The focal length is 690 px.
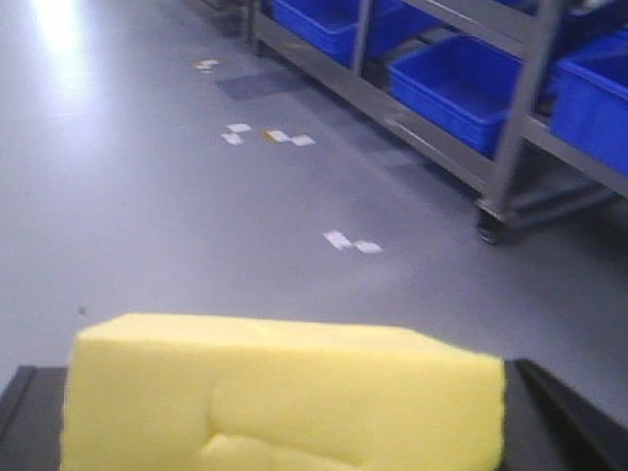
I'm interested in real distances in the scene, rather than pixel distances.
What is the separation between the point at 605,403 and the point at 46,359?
1.172 meters

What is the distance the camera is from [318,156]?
2160 mm

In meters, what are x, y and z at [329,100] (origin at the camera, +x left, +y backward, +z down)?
(-0.054, -2.468, -0.486)

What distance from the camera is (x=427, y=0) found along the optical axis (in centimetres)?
187.1

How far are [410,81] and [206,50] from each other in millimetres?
1044

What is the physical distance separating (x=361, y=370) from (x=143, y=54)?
273.0cm

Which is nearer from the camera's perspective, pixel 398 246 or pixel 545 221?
pixel 398 246

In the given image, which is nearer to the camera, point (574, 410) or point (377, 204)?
point (574, 410)

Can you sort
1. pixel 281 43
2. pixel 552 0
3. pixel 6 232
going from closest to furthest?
pixel 552 0 < pixel 6 232 < pixel 281 43

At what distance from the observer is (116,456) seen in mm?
84

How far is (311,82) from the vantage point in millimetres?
2566

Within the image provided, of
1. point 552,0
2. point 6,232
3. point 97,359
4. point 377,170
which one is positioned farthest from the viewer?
point 377,170

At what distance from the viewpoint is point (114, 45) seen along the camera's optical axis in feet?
8.791

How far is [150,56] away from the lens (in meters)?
2.628

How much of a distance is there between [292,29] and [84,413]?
2.474 metres

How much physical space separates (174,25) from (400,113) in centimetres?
129.1

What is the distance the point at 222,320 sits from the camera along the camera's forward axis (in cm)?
9.8

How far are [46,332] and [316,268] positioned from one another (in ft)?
2.138

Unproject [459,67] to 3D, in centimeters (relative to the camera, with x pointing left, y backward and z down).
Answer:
(-45.7, -220.8, -53.5)

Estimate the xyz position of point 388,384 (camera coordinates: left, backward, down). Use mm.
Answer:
(-9, -90, 19)

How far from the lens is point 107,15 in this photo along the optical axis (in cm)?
290.7

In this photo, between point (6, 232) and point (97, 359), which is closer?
point (97, 359)

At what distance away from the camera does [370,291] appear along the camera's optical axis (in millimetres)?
1678
